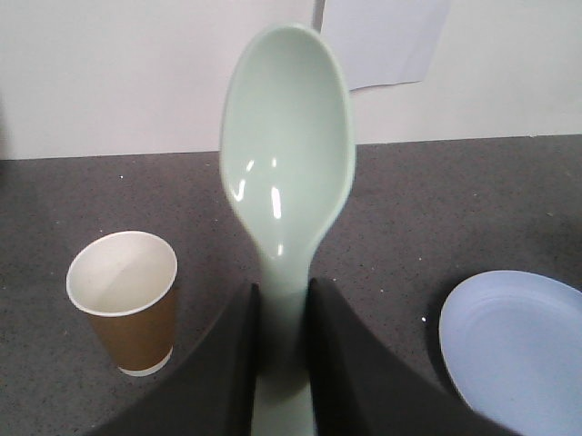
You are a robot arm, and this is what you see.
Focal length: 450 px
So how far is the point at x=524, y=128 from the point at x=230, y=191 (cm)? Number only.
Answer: 79.3
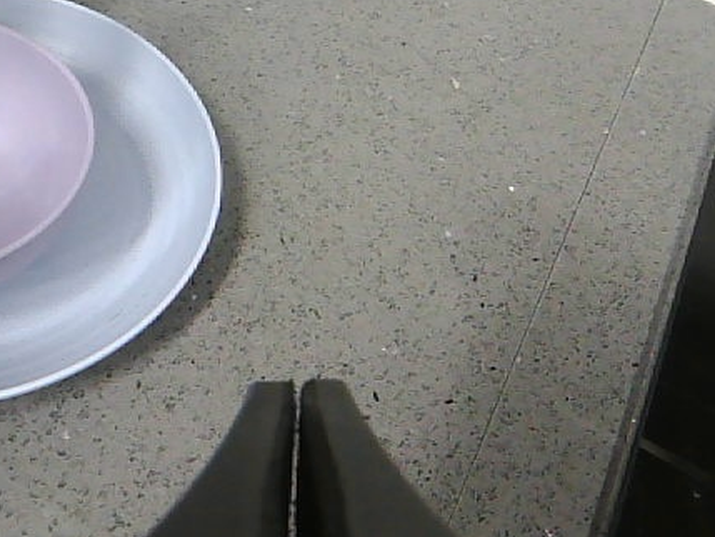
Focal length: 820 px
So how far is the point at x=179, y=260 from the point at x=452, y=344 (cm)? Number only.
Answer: 12.9
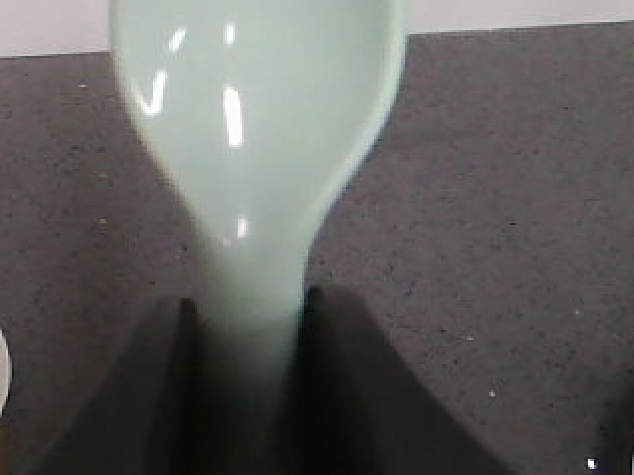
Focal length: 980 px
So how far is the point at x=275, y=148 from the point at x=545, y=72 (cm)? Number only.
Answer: 59.7
